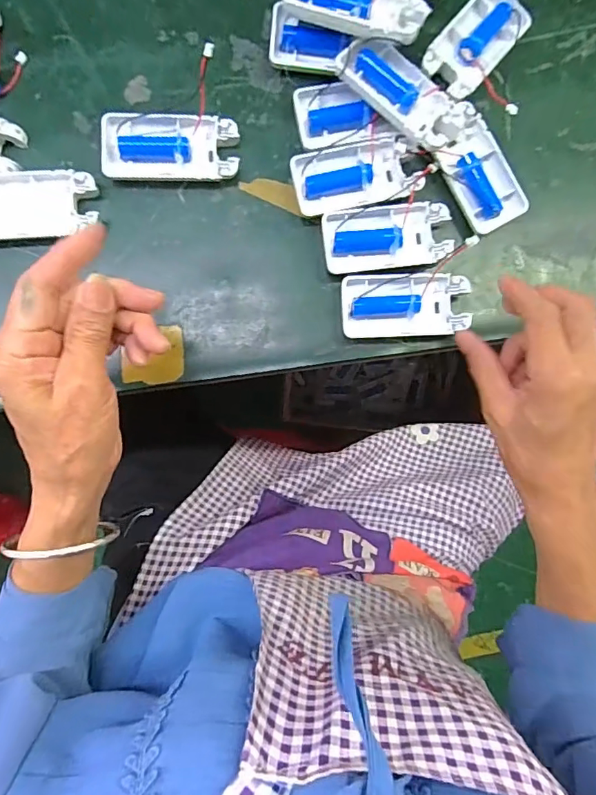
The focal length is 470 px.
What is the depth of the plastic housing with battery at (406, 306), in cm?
35.0
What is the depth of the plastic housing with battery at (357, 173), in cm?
34.7
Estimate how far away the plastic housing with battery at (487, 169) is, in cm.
35.5
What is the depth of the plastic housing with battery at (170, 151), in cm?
33.9
